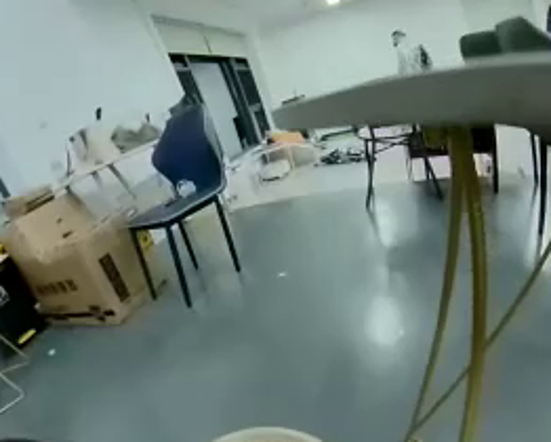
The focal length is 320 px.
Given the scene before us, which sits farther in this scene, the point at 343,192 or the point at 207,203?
the point at 343,192

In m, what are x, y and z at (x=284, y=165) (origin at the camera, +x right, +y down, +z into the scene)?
(0.160, -0.886, 5.463)

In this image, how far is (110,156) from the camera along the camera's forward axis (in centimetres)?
186.7

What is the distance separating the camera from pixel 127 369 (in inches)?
42.26

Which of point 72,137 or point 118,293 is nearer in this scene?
point 118,293

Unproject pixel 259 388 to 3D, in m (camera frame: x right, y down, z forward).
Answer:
(-0.024, 0.493, 0.886)

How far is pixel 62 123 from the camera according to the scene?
219.0cm

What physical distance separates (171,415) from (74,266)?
3.216 feet

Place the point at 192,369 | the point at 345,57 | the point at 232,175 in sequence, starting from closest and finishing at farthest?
the point at 192,369
the point at 232,175
the point at 345,57

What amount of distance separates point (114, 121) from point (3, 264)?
3.904 ft

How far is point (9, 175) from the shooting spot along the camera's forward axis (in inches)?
71.21

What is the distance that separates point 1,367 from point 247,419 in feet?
5.356

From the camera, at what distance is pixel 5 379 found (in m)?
1.125

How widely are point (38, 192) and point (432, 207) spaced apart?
7.635 feet

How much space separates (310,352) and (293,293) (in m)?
0.393

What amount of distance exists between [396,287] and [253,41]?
6254 mm

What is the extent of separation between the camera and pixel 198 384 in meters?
0.940

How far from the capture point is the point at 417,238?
162.5 cm

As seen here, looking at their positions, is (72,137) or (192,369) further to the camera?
(72,137)

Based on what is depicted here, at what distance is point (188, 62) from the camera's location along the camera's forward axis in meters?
4.732

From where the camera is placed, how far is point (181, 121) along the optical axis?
1.658 meters

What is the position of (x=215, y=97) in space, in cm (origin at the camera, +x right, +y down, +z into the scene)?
(-89.3, -207.3, 546.0)

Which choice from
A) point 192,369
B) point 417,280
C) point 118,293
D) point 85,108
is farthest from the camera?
point 85,108
